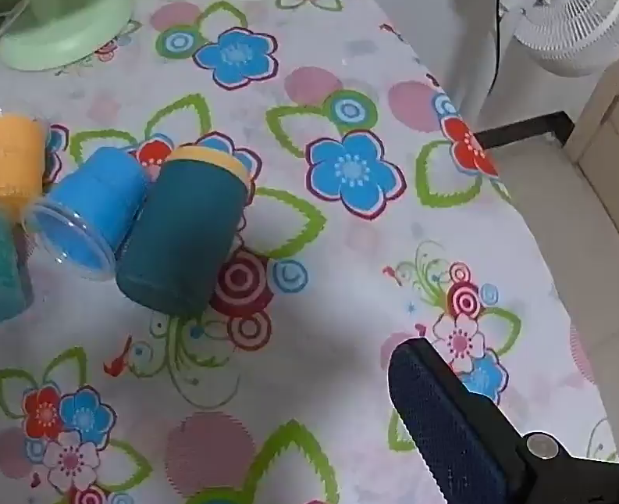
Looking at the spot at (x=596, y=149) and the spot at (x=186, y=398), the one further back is the spot at (x=596, y=149).
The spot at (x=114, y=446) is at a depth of 27.9 centimeters.
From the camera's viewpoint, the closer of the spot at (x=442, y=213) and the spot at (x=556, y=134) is the spot at (x=442, y=213).
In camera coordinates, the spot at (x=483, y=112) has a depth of 119.4 centimeters.
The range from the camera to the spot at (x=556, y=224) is 126.7 centimeters.
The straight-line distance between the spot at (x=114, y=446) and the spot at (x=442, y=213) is 29.4 centimeters.
